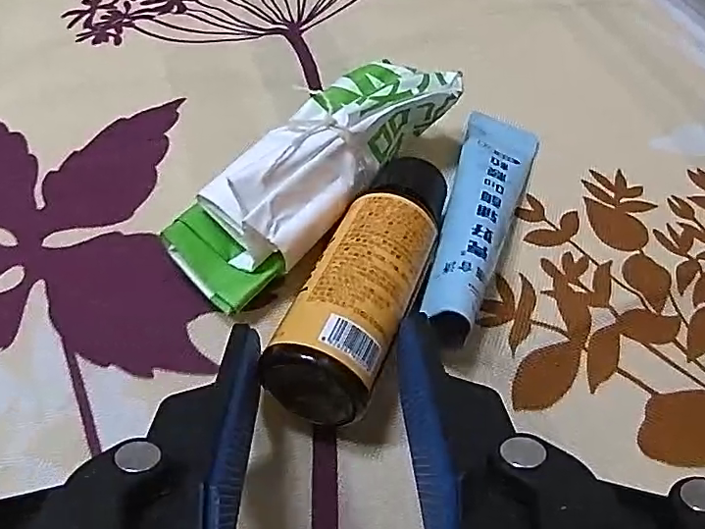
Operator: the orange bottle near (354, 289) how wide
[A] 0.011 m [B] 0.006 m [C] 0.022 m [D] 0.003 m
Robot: C
